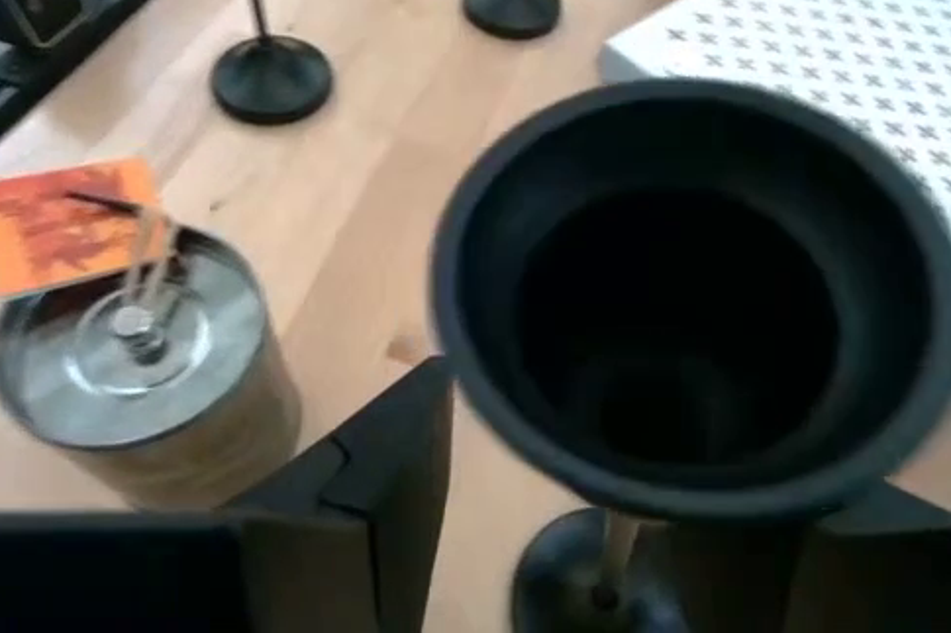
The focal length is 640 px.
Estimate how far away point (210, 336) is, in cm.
19.3
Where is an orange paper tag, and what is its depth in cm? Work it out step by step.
Position in the image: (50, 240)
Edges: (53, 170), (75, 280)
Size in pixels = sqrt((75 - 53)**2 + (280 - 170)**2) = 112 px
Real size ~ 3.4 cm
Depth = focal length * real size / size in pixels = 640 * 3.4 / 112 = 19.4 cm
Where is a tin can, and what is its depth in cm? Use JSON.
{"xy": [159, 396], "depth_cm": 17.7}
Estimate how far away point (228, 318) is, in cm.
19.7
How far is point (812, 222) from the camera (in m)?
0.071
